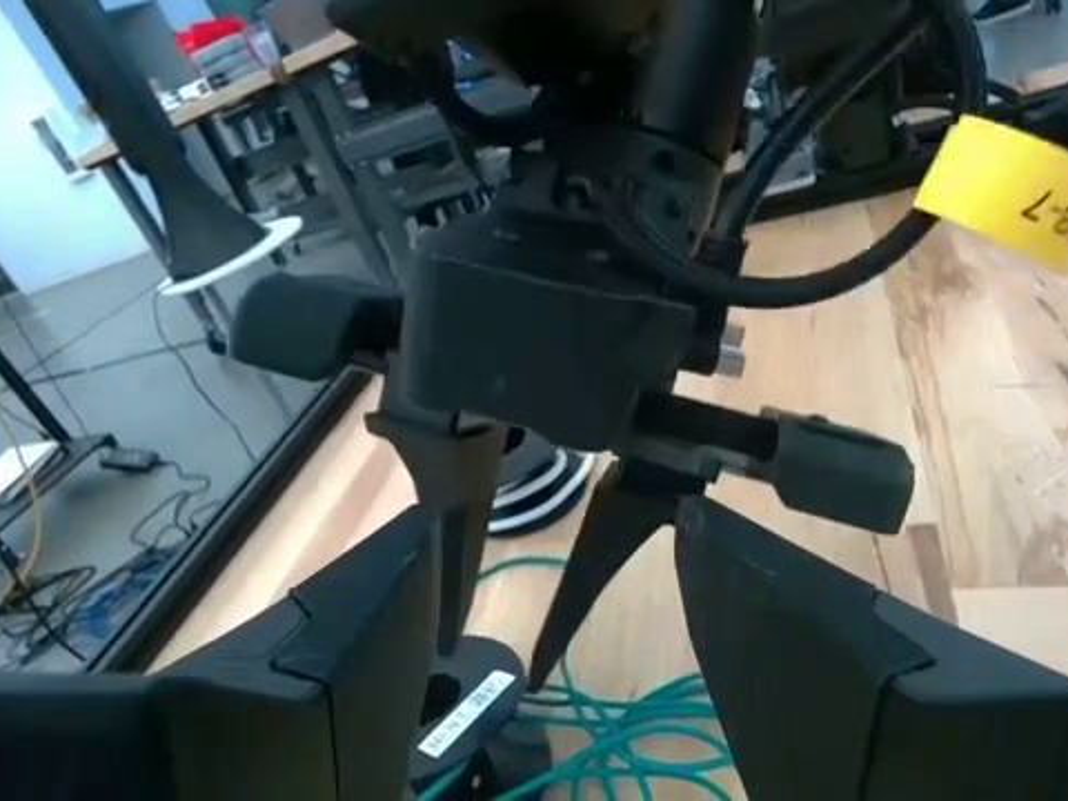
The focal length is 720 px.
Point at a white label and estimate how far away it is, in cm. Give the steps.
Position in the image: (492, 686)
Endpoints: (427, 752), (507, 672)
Size in the image = √((507 − 427)² + (752 − 672)²) = 113 px
True size ≈ 3.6 cm
Distance = focal length × true size ÷ size in the image = 720 × 3.6 ÷ 113 = 22.9 cm
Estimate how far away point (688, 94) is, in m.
0.178
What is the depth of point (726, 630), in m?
0.087
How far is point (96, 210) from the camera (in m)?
5.085
